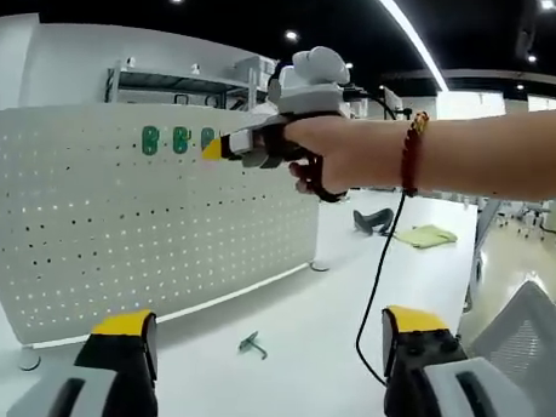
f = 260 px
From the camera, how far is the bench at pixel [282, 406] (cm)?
Maybe 24.9 centimeters.
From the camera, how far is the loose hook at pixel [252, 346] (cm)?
Maybe 36.6 centimeters.
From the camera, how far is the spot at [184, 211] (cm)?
Maybe 40.6 centimeters.
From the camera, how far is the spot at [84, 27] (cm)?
Maybe 160.1 centimeters.
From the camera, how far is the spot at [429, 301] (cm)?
Maybe 46.4 centimeters.
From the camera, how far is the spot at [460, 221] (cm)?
Maybe 108.0 centimeters.
